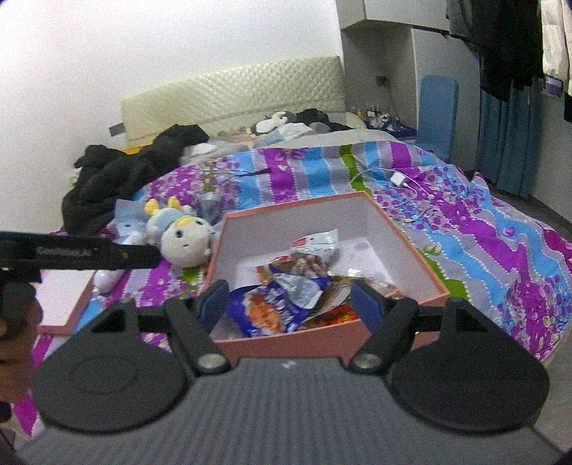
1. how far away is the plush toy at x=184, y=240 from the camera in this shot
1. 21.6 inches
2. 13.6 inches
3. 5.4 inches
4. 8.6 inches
1
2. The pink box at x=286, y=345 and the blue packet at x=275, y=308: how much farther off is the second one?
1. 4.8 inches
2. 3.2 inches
1
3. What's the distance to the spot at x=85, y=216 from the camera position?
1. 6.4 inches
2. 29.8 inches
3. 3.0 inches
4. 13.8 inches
2
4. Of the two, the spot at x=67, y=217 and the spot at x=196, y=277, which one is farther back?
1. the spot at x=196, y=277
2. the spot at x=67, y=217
2
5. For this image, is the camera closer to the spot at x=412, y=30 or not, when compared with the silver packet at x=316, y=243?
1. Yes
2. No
2
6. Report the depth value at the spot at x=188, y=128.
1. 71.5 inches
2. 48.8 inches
2
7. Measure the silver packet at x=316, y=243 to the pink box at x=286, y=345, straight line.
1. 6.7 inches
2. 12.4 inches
2
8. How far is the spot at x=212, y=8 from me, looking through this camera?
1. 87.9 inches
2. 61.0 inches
2
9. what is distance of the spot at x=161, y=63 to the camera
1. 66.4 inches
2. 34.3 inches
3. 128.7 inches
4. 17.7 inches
1
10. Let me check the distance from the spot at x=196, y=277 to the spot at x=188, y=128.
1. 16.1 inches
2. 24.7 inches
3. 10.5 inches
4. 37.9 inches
4
